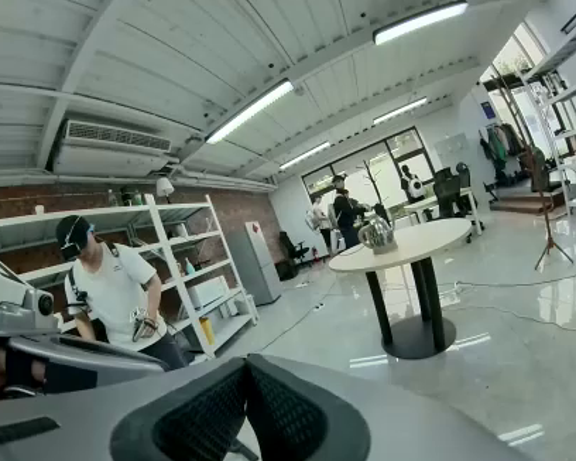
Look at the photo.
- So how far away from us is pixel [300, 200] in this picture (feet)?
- 21.0 ft
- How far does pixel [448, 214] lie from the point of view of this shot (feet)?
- 10.0 ft
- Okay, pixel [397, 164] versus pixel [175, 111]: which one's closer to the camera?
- Pixel [175, 111]
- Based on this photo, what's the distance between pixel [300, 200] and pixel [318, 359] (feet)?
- 16.9 ft
